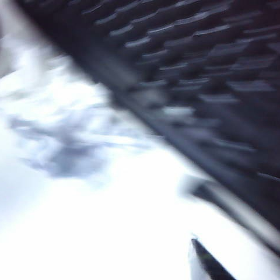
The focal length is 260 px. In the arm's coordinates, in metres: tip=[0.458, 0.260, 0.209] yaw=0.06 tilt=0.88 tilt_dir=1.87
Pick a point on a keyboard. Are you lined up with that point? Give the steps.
Keyboard: pixel (196, 76)
Spot straight below the gripper: (142, 232)
Gap right in the image ≈ 0.046 m
Gap up in the image ≈ 0.109 m
Image right, in the arm's axes = (cos(yaw), sin(yaw)) = (cos(0.06), sin(0.06)) = (0.998, 0.060)
Image up, in the arm's axes = (-sin(yaw), cos(yaw)) = (-0.060, 0.998)
Move = gap right × image right + gap up × image up = 0.046 × (0.998, 0.060) + 0.109 × (-0.060, 0.998) = (0.039, 0.112) m
Target = tip + move = (0.458, 0.260) + (0.039, 0.112) = (0.497, 0.372) m
Distance to move = √(0.039² + 0.112²) = 0.119 m
Lined up (within 0.02 m)? 0.119 ≥ 0.02, so no
